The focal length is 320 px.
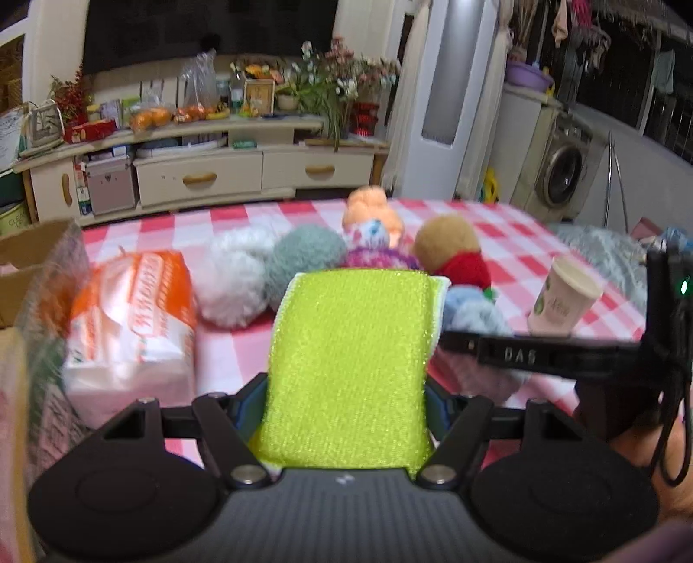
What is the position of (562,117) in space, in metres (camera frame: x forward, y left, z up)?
(1.255, -1.205, 1.029)

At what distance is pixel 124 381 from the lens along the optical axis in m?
0.141

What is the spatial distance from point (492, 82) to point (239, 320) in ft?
4.913

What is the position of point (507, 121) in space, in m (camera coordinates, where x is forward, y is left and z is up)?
(1.486, -0.952, 1.066)

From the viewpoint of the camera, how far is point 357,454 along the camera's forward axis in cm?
9.5

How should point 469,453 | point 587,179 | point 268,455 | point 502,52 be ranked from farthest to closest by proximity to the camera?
1. point 587,179
2. point 502,52
3. point 268,455
4. point 469,453

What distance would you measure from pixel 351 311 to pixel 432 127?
142.1 cm

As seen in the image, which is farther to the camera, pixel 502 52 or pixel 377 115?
pixel 377 115

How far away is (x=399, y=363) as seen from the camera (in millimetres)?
116

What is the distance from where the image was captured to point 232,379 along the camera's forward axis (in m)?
0.214

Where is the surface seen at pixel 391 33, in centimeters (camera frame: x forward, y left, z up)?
(117.2, -23.3, 134.4)

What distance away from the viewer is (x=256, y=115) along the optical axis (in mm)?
1076

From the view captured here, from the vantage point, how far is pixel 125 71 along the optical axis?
0.846 metres

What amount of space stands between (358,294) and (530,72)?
1.973 metres

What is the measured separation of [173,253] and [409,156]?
53.01 inches

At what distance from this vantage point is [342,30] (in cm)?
110.4

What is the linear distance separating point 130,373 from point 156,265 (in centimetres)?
8.3

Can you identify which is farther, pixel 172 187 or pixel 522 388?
pixel 172 187

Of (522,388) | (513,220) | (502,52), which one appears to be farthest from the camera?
(502,52)

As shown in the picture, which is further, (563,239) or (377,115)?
(377,115)

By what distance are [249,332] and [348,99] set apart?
4.318 ft

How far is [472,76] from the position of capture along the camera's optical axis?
1.045 metres

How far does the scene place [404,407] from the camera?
0.104 meters
